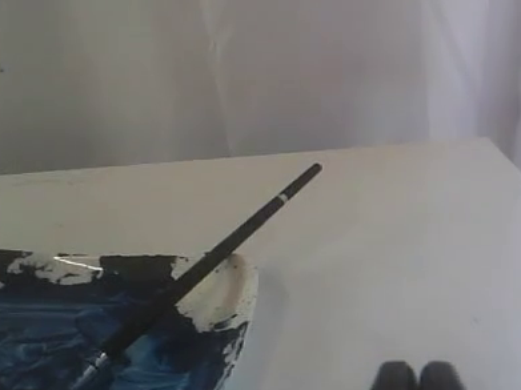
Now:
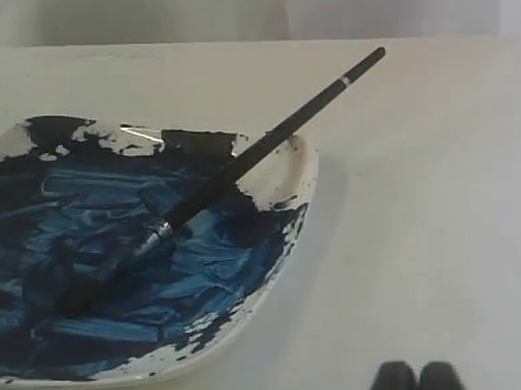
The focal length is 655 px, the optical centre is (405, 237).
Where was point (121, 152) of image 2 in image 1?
[59, 281]
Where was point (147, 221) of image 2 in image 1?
[83, 352]
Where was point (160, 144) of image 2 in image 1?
[98, 271]
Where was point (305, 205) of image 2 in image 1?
[246, 323]
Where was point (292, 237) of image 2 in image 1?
[232, 358]
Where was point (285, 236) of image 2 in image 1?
[225, 357]
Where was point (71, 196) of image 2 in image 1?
[5, 331]
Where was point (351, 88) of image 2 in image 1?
[288, 204]
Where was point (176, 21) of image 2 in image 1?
[116, 145]
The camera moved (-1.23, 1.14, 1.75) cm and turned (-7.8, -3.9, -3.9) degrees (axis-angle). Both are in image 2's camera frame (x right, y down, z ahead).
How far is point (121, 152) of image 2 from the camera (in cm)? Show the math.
Same point in image 1: (59, 281)
Lens distortion: small
With the camera's turn undone = (59, 281) rotated by (7.8, 3.9, 3.9) degrees = (114, 170)
Disparity in y = 170 - 152 = 18 px
Pixels from centre = 170 - 237 = -67 px
Depth = (focal length × move down - pixels from centre × move ahead) / disparity = (655 × 1.14 - (-67) × 1.75) / 18 = (746.7 - (-117.25)) / 18 = 863.95 / 18 = 48.0 cm
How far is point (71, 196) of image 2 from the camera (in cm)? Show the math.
Same point in image 1: (5, 331)
Lens distortion: too large to triangulate
Depth ≈ 44.0 cm
